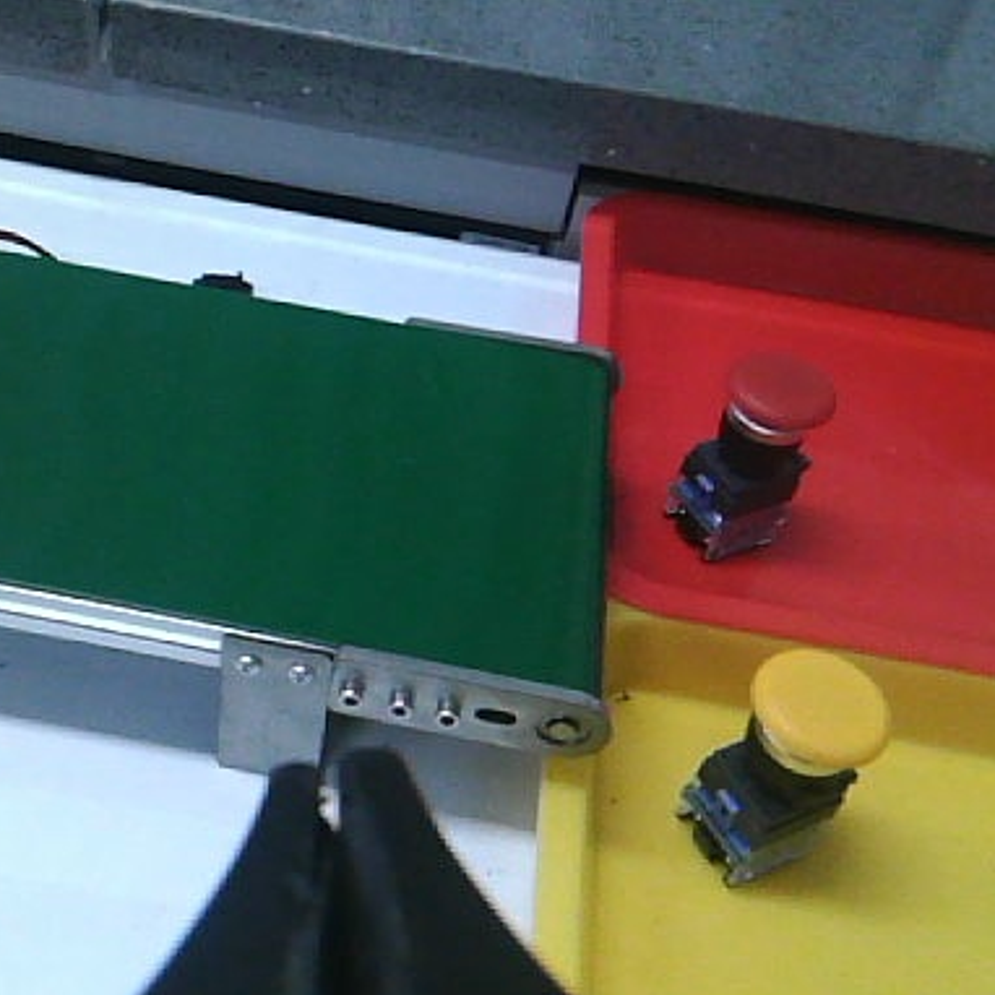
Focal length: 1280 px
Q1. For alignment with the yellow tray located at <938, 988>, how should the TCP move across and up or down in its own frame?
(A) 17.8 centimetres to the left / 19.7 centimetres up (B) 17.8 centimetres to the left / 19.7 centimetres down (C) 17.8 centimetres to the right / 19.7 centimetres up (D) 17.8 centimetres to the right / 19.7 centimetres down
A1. (D) 17.8 centimetres to the right / 19.7 centimetres down

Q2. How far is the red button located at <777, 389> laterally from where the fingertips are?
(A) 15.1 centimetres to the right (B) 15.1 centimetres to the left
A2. (A) 15.1 centimetres to the right

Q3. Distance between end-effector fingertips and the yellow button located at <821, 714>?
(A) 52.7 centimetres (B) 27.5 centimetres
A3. (B) 27.5 centimetres

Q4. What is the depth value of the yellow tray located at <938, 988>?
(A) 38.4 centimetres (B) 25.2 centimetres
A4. (A) 38.4 centimetres

